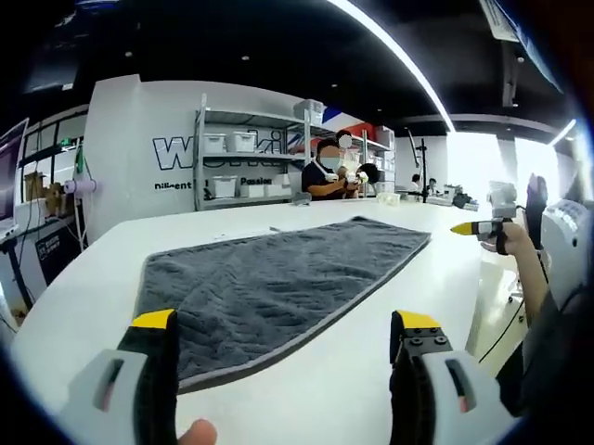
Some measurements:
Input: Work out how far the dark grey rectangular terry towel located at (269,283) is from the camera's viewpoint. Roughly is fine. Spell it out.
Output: Twenty-eight centimetres
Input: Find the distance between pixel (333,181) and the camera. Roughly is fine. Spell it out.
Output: One hundred seventy-nine centimetres
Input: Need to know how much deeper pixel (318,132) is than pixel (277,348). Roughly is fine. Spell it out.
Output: Three hundred thirty-eight centimetres
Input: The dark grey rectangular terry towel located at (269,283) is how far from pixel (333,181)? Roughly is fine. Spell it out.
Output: One hundred sixty-five centimetres
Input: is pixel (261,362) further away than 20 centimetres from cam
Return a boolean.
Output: False
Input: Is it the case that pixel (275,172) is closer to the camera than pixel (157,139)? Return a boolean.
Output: False
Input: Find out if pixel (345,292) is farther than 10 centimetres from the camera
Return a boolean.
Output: True
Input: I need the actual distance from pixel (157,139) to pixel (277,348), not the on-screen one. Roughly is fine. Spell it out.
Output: Three hundred thirteen centimetres
